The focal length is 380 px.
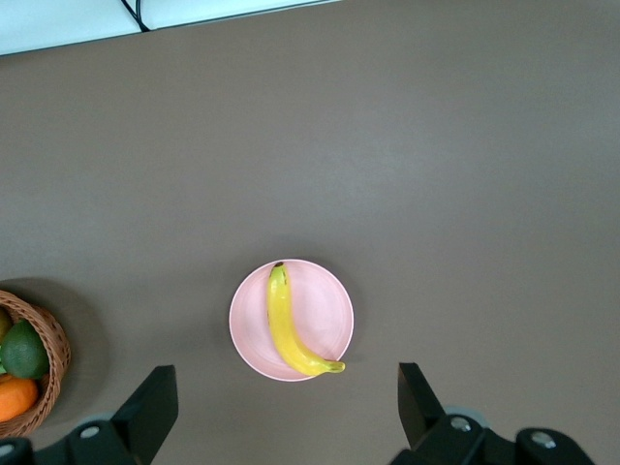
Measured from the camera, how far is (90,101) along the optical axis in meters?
0.596

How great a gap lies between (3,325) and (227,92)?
0.487 meters

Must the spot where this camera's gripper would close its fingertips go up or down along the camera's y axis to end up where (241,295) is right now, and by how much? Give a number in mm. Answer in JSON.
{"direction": "down", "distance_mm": 39}

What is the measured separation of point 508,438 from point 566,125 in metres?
0.532

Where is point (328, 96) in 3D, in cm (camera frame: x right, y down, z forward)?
(2.6, -22.0, 59.8)

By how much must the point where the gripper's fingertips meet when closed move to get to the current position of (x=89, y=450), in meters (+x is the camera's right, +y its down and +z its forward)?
(-0.046, -0.004, -0.069)

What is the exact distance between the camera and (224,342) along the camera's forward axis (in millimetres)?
619

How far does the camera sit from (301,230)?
610 mm

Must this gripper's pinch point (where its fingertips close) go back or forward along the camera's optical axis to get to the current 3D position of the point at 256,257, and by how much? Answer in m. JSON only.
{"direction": "forward", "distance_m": 0.448}

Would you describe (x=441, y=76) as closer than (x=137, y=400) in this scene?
No

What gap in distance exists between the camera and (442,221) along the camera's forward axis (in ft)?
2.005

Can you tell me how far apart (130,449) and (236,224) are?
509mm

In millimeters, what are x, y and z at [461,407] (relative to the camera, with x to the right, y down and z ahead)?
(252, 293, 628)

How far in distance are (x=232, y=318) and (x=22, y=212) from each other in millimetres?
385

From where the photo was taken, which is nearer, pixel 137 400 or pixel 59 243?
pixel 137 400

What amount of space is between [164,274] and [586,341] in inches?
28.06

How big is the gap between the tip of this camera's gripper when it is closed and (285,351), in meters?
0.433

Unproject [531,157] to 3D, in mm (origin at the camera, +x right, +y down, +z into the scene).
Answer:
(357, -125, 607)

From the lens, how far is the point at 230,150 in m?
0.602

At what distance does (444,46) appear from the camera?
1.953ft

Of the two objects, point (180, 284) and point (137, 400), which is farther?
point (180, 284)

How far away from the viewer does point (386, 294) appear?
0.617m

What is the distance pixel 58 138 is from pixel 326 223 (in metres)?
0.454

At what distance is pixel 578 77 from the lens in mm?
600

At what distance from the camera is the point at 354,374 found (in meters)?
0.624
